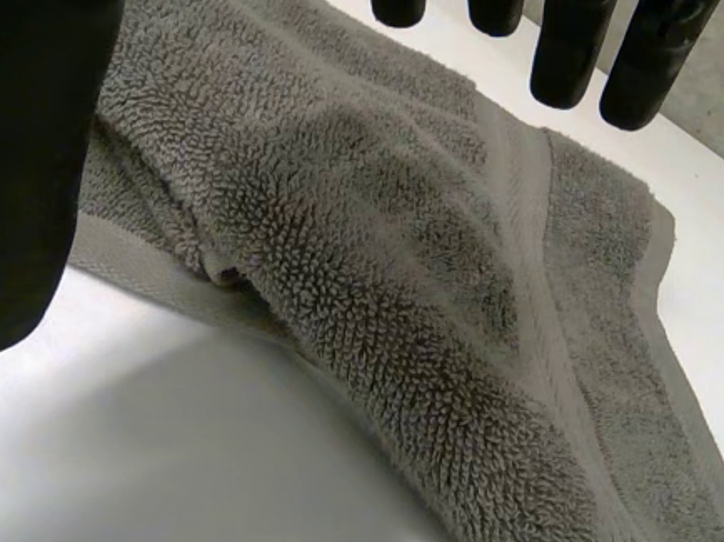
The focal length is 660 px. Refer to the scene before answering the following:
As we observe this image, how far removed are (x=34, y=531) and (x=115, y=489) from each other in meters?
0.027

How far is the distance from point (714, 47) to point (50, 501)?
0.609 metres

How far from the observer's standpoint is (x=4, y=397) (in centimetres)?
23.3

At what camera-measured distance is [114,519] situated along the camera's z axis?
220 millimetres

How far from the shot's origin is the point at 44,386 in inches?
9.41

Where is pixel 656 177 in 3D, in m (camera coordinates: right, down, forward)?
(0.228, -0.073, 0.506)

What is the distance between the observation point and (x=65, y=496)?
0.722 ft

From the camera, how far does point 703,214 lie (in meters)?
0.497

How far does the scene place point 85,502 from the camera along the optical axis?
22.1cm

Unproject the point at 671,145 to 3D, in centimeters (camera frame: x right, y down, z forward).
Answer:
(26.5, -10.7, 55.9)

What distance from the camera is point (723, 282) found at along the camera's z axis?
1.452 feet

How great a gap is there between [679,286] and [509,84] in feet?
0.664

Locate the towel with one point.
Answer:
[387, 272]

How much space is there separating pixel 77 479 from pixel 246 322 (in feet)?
0.281

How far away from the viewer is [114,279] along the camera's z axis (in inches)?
10.57
